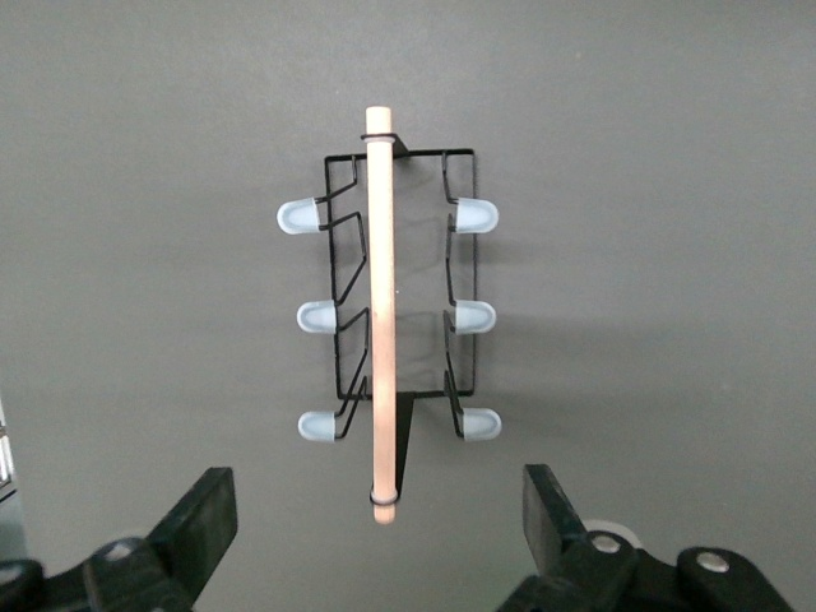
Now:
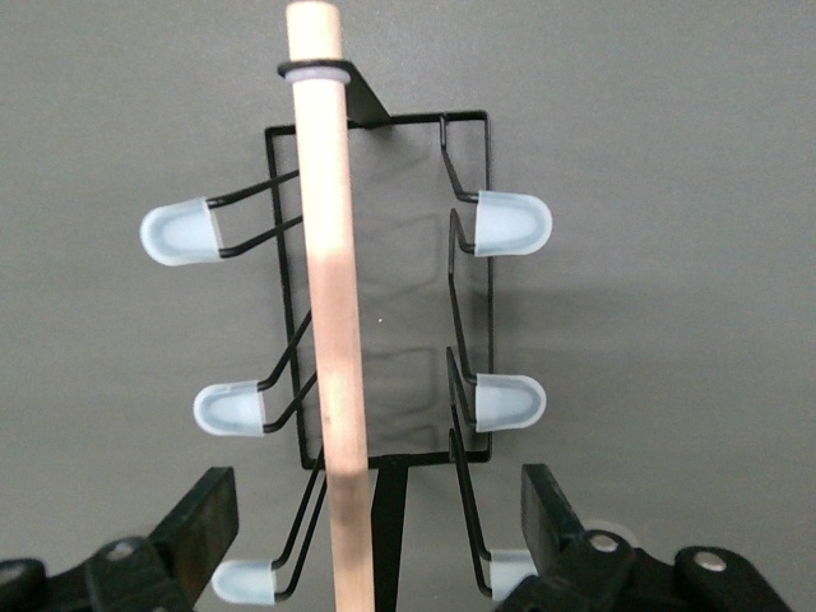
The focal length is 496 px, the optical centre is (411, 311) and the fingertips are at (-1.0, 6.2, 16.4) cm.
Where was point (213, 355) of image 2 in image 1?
[278, 313]
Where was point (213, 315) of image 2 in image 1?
[280, 285]
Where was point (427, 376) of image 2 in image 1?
[429, 333]
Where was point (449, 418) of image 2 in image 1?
[444, 363]
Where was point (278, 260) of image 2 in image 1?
[329, 247]
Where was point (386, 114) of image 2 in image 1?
[407, 150]
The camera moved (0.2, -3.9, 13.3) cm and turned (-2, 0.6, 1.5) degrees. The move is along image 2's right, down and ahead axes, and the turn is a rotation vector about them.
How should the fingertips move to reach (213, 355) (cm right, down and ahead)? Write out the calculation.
In image 1: (278, 313)
Lens distortion: small
Corrected for the turn = (278, 313) rotated by (2, -0.6, -1.5) degrees = (272, 299)
Parallax in x = 272 - 213 = 59 px
Pixels from centre = 272 - 411 = -139 px
Depth = (focal length · move right - pixels from centre · move ahead) / parallax = (496 · 0.2 - (-139) · 13.3) / 59 = (99.2 - (-1848.7)) / 59 = 1947.9 / 59 = 33.0 cm
Right of the camera = (x - centre x) · depth / focal length = (213 - 411) · 33.0 / 496 = -13.2 cm
Down from the camera = (y - centre y) · depth / focal length = (355 - 311) · 33.0 / 496 = 2.9 cm
Offset = (right, down, depth) - fingertips = (-13.2, 2.9, 33.0) - (-1.0, 6.2, 16.4) = (-12.2, -3.3, 16.6) cm
Between the fingers? no
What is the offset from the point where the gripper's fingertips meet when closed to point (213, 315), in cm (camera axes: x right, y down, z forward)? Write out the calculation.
In image 1: (280, 285)
Lens distortion: small
Corrected for the turn = (280, 285) rotated by (2, -0.6, -1.5) degrees = (273, 271)
Parallax in x = 273 - 213 = 60 px
Pixels from centre = 273 - 411 = -138 px
Depth = (focal length · move right - pixels from centre · move ahead) / parallax = (496 · 0.2 - (-138) · 13.3) / 60 = (99.2 - (-1835.4)) / 60 = 1934.6 / 60 = 32.2 cm
Right of the camera = (x - centre x) · depth / focal length = (213 - 411) · 32.2 / 496 = -12.9 cm
Down from the camera = (y - centre y) · depth / focal length = (315 - 311) · 32.2 / 496 = 0.3 cm
Offset = (right, down, depth) - fingertips = (-12.9, 0.3, 32.2) - (-1.0, 6.2, 16.4) = (-11.9, -5.9, 15.8) cm
Between the fingers? no
